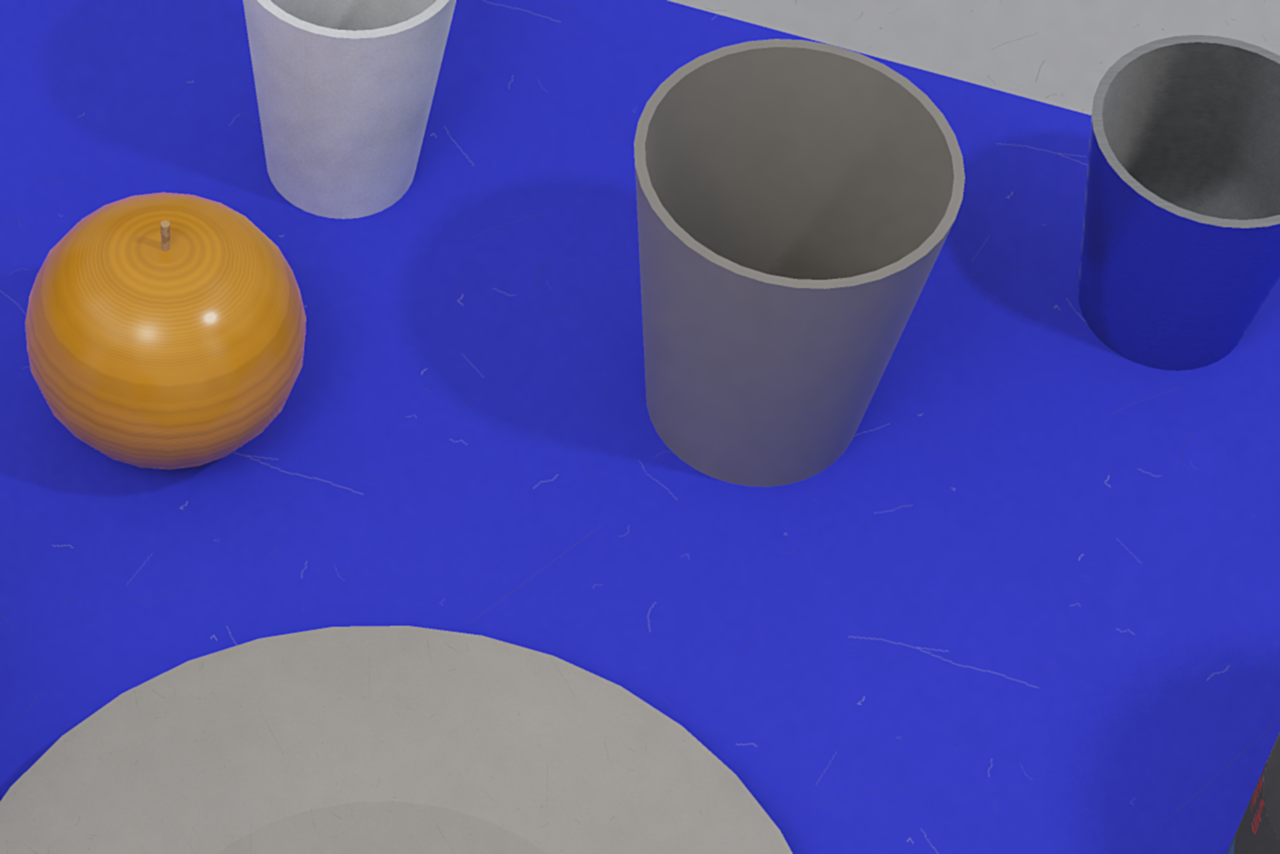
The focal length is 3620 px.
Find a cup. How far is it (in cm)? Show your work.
Position in the image: (787, 205)
Endpoints: (668, 446), (852, 51)
Size in the image = sqrt((852 - 668)^2 + (446 - 51)^2) = 436 px
Actual size ≈ 12.9 cm
Distance from the camera = focal length * actual size / size in the image = 3620 * 12.9 / 436 = 107.1 cm
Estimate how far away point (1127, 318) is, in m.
1.087
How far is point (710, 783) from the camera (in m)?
0.979
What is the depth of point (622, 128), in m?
1.142
